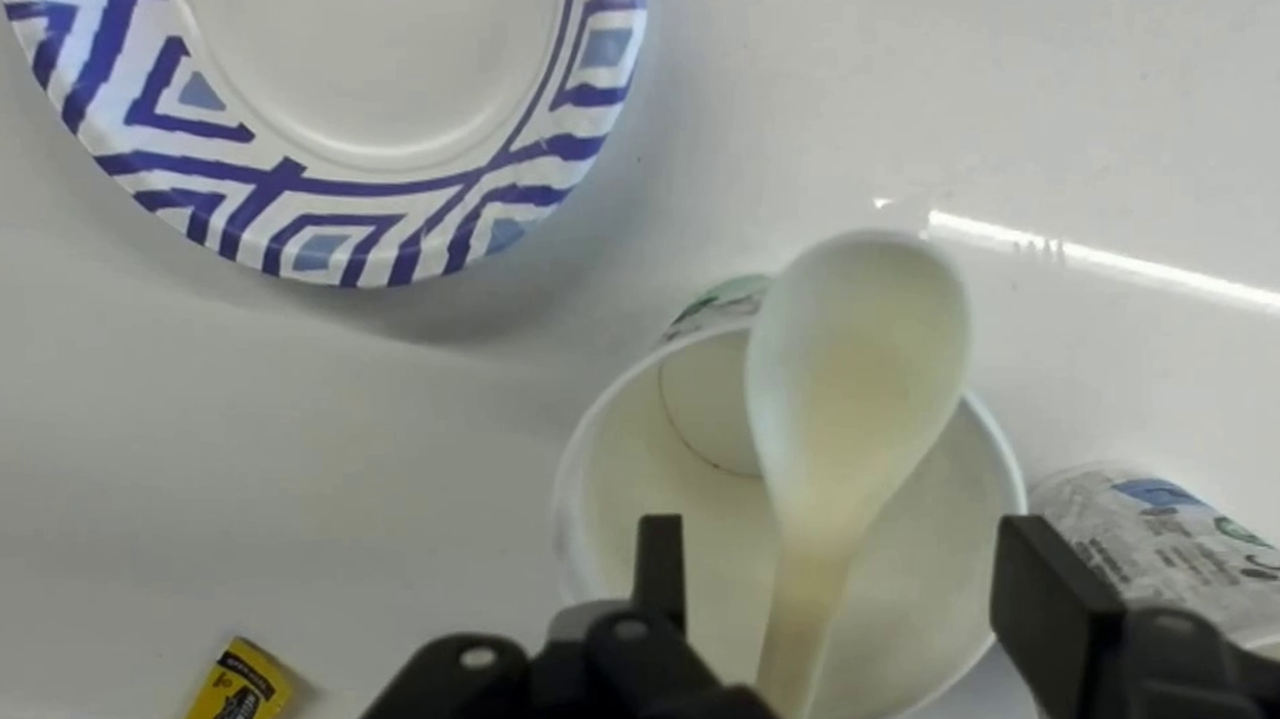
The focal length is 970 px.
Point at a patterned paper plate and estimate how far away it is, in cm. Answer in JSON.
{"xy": [346, 113], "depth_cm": 26.0}
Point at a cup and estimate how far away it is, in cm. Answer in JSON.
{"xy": [901, 662], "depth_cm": 19.6}
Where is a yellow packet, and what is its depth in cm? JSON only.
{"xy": [245, 691], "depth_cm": 32.9}
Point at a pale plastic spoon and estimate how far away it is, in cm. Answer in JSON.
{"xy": [859, 336], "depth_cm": 15.1}
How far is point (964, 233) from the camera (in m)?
0.267
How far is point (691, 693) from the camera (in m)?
0.104
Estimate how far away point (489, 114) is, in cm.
25.6
